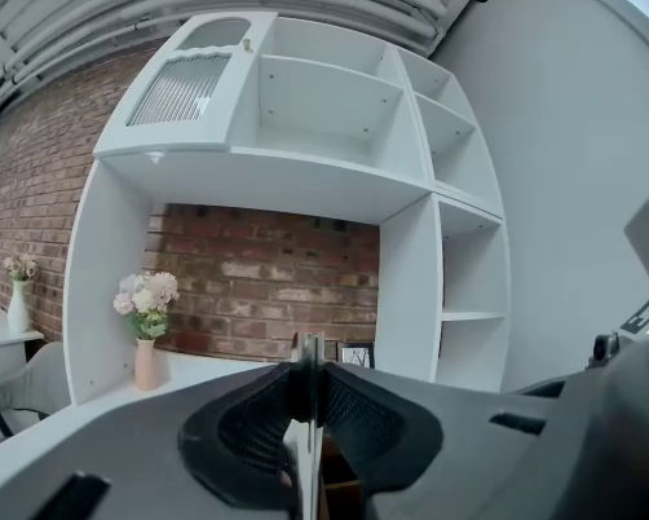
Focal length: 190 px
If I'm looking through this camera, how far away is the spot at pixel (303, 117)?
55 centimeters.
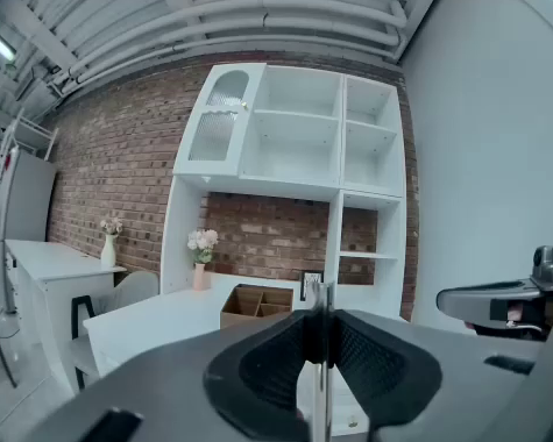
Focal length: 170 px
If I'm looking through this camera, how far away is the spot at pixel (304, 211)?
96 centimeters.
